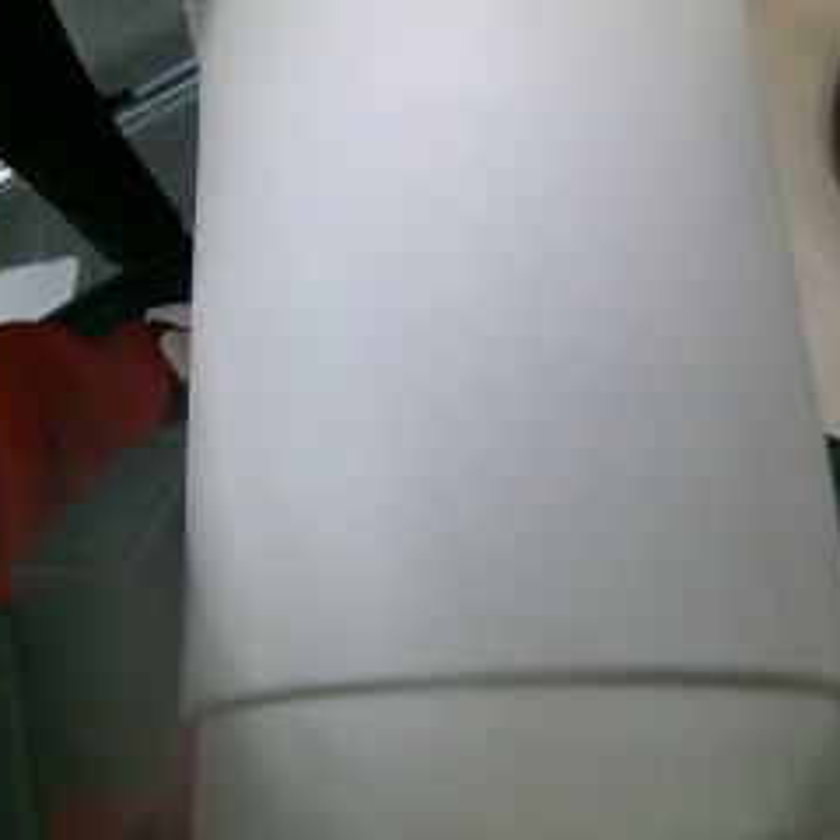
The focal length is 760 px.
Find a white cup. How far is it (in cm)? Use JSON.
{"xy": [498, 404], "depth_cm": 5.8}
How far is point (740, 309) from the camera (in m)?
0.07
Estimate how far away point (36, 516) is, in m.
0.28
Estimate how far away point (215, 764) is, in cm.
6.1
